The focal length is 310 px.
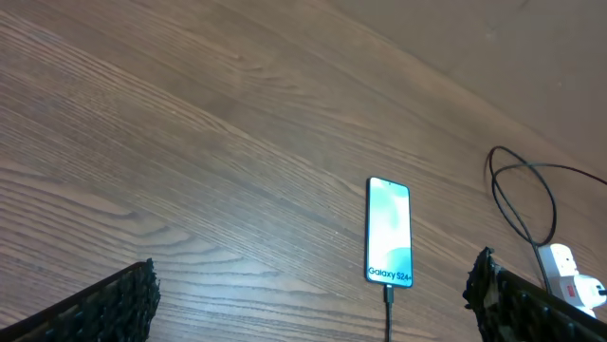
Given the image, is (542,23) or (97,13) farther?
(542,23)

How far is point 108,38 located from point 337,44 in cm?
37.3

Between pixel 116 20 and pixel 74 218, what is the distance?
280 mm

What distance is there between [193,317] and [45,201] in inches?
7.68

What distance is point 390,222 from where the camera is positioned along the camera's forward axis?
1.513ft

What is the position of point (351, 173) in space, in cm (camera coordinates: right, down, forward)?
(7.3, 0.3, 47.8)

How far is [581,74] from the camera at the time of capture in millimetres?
613

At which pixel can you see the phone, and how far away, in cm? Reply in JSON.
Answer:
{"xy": [389, 233], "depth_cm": 45.3}

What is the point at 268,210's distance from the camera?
403 mm

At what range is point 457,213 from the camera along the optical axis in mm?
535

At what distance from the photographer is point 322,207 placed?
436mm

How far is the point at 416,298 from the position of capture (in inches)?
17.25

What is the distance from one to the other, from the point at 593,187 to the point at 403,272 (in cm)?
65.1

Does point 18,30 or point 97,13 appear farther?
point 97,13

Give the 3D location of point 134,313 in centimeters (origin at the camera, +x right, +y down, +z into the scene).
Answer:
(-4.6, 3.8, 8.2)

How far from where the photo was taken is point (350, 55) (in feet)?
1.916

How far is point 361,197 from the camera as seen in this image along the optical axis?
1.538ft

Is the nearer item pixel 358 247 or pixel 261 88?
pixel 358 247
